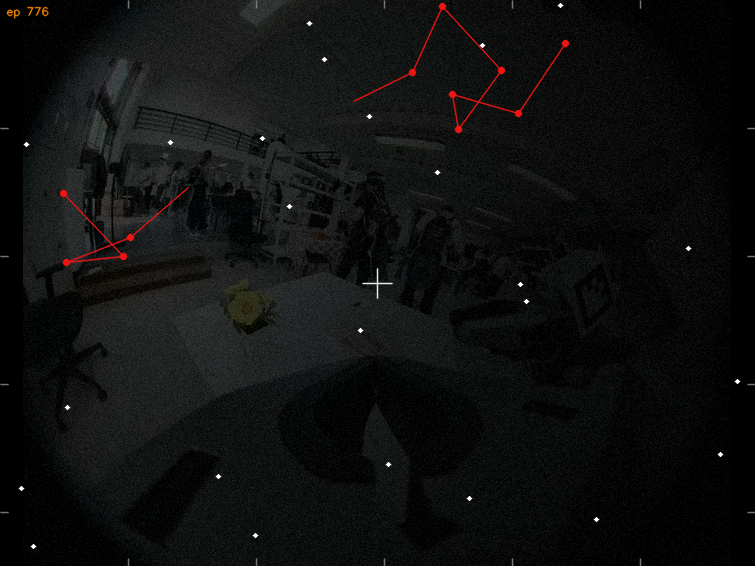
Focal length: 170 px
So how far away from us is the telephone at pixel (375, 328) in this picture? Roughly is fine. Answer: 0.4m
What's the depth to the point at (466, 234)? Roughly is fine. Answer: 4.9m
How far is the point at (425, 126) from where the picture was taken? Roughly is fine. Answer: 1.9m
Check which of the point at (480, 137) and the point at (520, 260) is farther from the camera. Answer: the point at (520, 260)
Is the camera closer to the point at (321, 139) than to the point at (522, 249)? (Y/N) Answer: Y
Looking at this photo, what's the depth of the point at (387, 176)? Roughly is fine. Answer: 4.8m
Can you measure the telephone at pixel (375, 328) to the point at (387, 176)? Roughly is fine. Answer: 5.6m
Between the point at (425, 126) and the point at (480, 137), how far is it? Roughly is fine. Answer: 0.8m
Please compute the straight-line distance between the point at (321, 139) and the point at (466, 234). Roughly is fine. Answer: 4.8m
